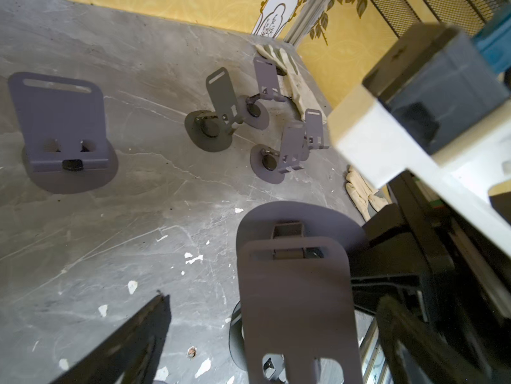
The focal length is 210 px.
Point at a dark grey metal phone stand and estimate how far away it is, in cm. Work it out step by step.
Pixel: (69, 156)
Endpoints: (53, 76), (76, 192)
Apparent span = √((76 - 53)² + (192 - 76)²) = 118 px
True span ≈ 12.2 cm
Depth = focal length · true span / apparent span = 210 · 12.2 / 118 = 21.7 cm
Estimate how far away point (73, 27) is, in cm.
32.4
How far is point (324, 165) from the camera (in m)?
0.544
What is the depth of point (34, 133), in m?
0.190
